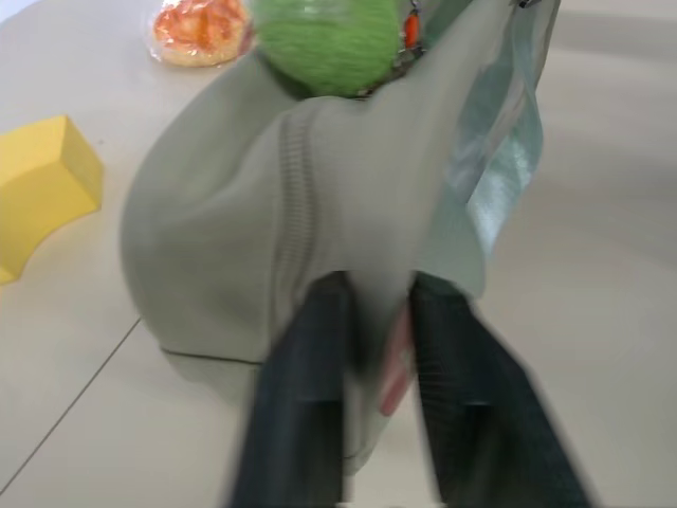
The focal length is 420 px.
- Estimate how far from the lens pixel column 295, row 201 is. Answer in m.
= 0.105
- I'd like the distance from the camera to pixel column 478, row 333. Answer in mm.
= 72
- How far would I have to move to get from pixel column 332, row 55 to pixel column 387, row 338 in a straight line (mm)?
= 84
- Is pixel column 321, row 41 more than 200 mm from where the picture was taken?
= no
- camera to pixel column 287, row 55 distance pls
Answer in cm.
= 12.5
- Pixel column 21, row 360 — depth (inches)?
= 9.4
